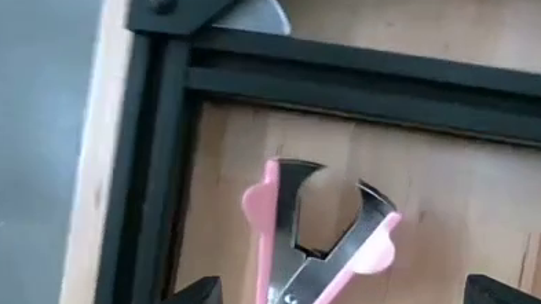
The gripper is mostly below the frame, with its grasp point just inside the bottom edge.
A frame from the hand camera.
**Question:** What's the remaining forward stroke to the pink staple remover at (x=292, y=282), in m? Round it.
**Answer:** 0.03

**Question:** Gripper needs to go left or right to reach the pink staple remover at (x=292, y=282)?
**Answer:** left

